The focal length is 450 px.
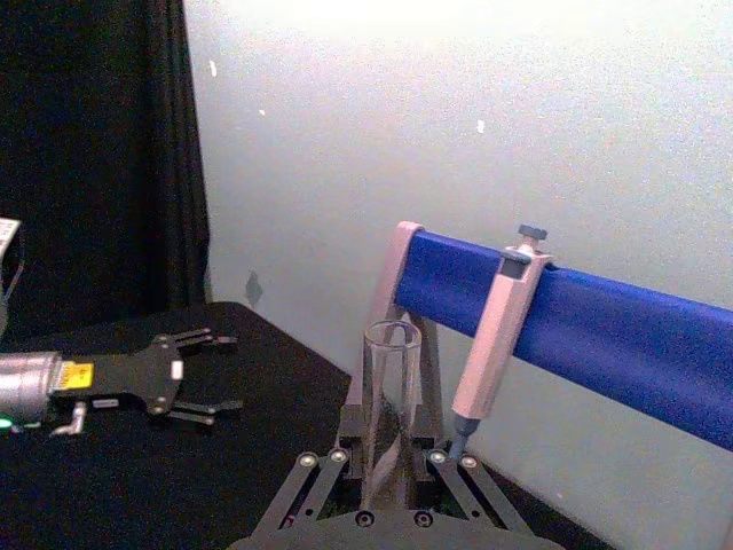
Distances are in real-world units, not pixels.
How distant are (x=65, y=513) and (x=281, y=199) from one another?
0.506 m

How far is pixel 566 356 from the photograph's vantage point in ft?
0.942

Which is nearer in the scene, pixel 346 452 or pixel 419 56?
pixel 346 452

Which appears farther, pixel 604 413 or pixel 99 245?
pixel 99 245

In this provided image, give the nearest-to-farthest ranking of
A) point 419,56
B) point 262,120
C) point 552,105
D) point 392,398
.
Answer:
point 392,398
point 552,105
point 419,56
point 262,120

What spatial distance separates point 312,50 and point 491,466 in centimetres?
58.2

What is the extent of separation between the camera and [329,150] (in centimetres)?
63.8

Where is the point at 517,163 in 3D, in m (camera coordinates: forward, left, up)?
(0.427, -0.146, 0.107)

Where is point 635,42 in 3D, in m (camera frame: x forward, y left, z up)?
(0.337, -0.205, 0.176)

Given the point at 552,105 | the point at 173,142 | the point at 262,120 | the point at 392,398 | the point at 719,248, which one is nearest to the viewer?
the point at 392,398

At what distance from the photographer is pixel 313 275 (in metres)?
0.722

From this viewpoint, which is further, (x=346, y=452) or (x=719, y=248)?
(x=719, y=248)

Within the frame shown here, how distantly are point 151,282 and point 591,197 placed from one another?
91.8cm

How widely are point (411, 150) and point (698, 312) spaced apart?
352 mm

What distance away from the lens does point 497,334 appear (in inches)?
11.59

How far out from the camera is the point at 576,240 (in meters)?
0.397

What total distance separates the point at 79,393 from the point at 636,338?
404 mm

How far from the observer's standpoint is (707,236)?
0.324 m

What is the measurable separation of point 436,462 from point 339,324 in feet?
1.833

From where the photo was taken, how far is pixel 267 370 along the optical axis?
674mm

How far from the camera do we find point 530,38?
1.298 feet

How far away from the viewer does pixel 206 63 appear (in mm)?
865

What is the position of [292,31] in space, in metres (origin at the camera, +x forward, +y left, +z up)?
(0.651, 0.104, 0.355)
